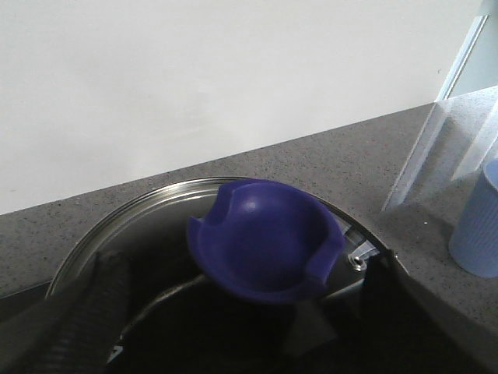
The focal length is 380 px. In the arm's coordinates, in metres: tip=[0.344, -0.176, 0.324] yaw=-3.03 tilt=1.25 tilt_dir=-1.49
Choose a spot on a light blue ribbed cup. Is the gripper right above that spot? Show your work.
Light blue ribbed cup: pixel (475, 238)
Spot straight below the gripper: (244, 299)
Error right in the picture ≈ 0.252 m
Error up in the picture ≈ 0.190 m
Picture right, in the arm's axes = (cos(yaw), sin(yaw)) = (cos(-3.03), sin(-3.03)) = (-0.994, -0.111)
Picture up, in the arm's axes = (-sin(yaw), cos(yaw)) = (0.111, -0.994)
Move = error right · picture right + error up · picture up = 0.252 · (-0.994, -0.111) + 0.190 · (0.111, -0.994) = (-0.229, -0.217) m
New position = tip + move = (0.344, -0.176) + (-0.229, -0.217) = (0.115, -0.393) m
Distance to move = √((-0.229)² + (-0.217)²) = 0.315 m
Lined up (within 0.02 m)? 0.315 ≥ 0.02, so no
